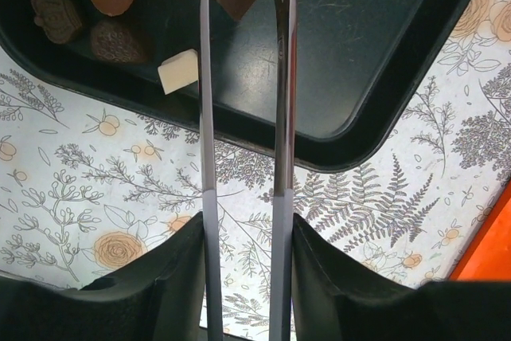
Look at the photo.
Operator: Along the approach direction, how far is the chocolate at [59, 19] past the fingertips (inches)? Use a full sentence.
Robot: Ignoring sideways offset, the chocolate at [59, 19] is ahead of the fingertips along the gripper's axis by 4 inches.
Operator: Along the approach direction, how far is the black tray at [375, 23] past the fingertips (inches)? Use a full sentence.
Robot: Ignoring sideways offset, the black tray at [375, 23] is ahead of the fingertips along the gripper's axis by 5 inches.
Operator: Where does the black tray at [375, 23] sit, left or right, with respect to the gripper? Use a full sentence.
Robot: Horizontally, the black tray at [375, 23] is offset from the gripper to the right.
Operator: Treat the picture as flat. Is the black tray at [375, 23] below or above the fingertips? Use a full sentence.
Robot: The black tray at [375, 23] appears above the fingertips in the picture.
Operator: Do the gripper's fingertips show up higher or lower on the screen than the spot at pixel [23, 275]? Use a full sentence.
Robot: The gripper's fingertips are higher in the camera image.
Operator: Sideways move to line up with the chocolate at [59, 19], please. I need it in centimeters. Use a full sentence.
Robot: Laterally, the chocolate at [59, 19] lies away from the gripper tips by 10 centimeters left.
